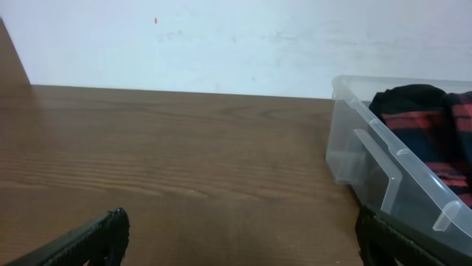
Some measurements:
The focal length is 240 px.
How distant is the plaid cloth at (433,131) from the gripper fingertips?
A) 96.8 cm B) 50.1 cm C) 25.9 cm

C)

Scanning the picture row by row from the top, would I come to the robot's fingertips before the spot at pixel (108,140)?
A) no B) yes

A)

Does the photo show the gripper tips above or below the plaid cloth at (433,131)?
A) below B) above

A)

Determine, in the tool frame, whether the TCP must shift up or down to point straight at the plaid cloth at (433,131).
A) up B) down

B)

